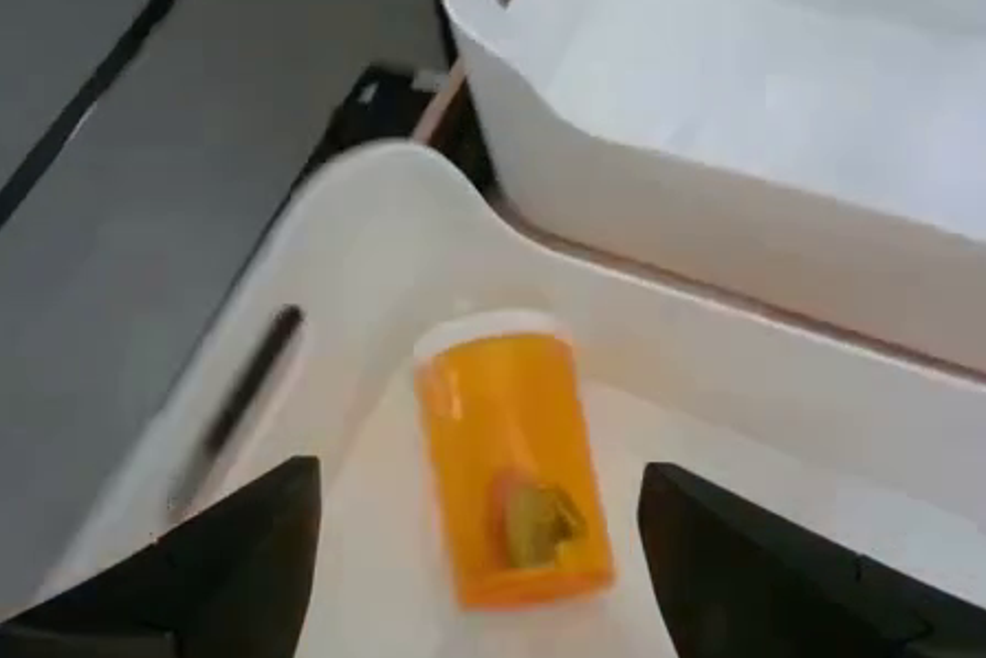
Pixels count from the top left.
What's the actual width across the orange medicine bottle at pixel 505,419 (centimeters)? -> 3.8 centimeters
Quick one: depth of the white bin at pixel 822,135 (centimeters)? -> 23.2 centimeters
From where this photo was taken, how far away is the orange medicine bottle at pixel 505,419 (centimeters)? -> 17.2 centimeters
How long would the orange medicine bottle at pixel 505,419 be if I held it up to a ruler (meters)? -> 0.073 meters
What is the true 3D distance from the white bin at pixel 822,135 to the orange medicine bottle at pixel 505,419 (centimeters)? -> 15.5 centimeters
